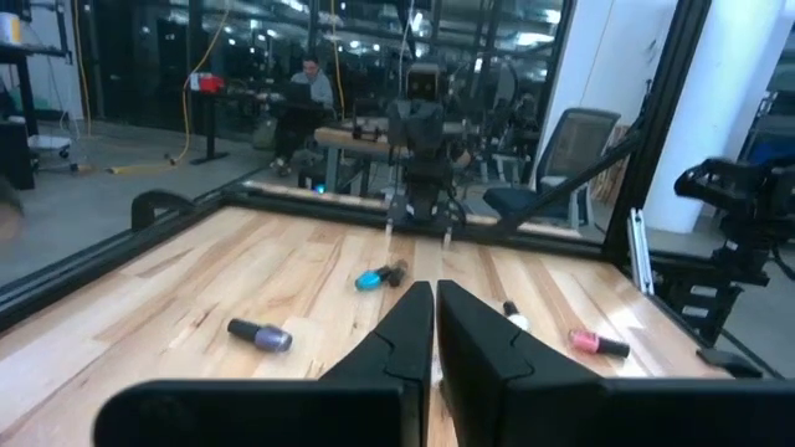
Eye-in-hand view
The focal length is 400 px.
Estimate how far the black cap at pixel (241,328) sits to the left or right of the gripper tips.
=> It comes to 163 mm left.
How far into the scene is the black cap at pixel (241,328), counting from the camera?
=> Approximately 385 mm.
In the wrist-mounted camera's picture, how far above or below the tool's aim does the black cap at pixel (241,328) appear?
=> Estimate: 167 mm down.
